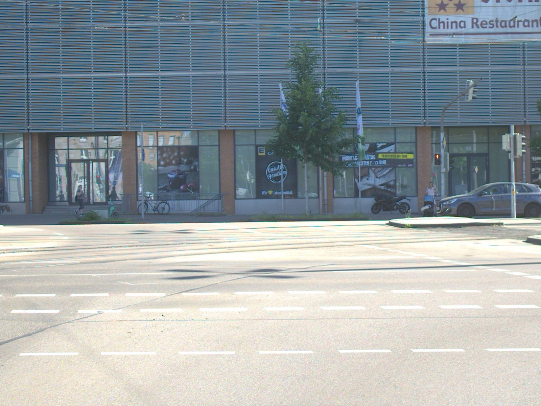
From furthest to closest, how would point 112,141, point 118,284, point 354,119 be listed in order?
point 112,141, point 354,119, point 118,284

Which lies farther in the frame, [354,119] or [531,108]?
[531,108]

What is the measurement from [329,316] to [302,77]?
165ft

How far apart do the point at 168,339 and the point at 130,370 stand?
1752 mm

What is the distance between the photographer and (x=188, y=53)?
6276 cm

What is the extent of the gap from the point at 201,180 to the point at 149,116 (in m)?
4.44

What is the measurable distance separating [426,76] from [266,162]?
976 centimetres

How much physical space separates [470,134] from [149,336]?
180ft

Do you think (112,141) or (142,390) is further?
(112,141)

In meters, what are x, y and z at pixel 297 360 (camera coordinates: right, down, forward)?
(0.23, 1.35, 9.98)

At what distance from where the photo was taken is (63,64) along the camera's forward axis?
63.4 meters

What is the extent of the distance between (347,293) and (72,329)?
4.45 metres

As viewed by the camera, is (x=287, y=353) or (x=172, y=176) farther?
(x=172, y=176)

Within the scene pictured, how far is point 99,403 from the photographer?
26.0 ft

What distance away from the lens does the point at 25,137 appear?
64.0m

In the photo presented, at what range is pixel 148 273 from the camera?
18089 mm

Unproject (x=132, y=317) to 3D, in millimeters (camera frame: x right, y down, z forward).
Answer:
(-1520, 1248, 12774)

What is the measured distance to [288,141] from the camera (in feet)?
179

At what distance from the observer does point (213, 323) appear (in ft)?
39.8

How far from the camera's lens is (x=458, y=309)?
44.2 ft

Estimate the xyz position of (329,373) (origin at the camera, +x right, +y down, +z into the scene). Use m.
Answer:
(0.48, 1.37, 9.37)

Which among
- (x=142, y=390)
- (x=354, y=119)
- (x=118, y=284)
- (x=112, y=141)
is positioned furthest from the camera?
(x=112, y=141)

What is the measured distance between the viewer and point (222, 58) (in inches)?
2468
